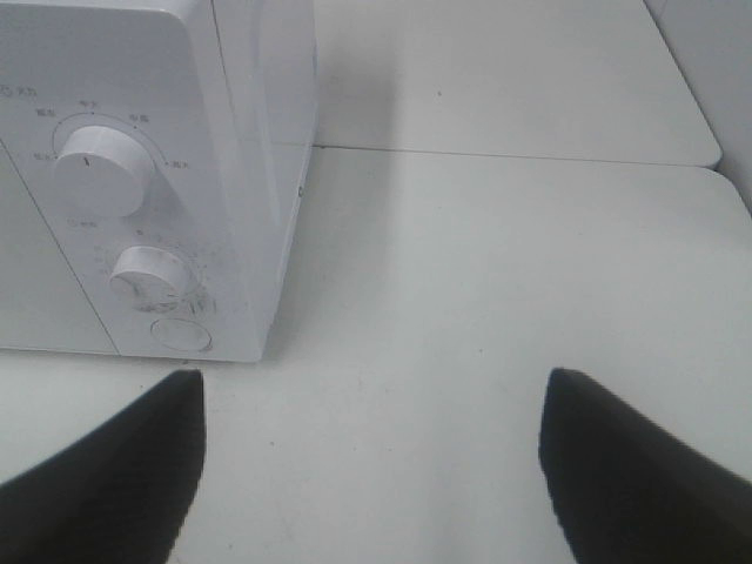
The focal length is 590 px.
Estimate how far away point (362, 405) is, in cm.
39.1
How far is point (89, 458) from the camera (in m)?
0.082
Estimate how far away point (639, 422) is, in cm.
9.6
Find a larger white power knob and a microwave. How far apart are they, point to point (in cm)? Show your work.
Larger white power knob: pixel (106, 169), depth ≈ 24.5 cm
Microwave: pixel (158, 118), depth ≈ 24.5 cm
Gap across the image ≈ 3.0 cm
Depth gap = 24.5 - 24.5 = 0.0 cm
Total distance = √(gap across the image² + depth gap²) = √(3.0² + 0.0²) = 3.0 cm
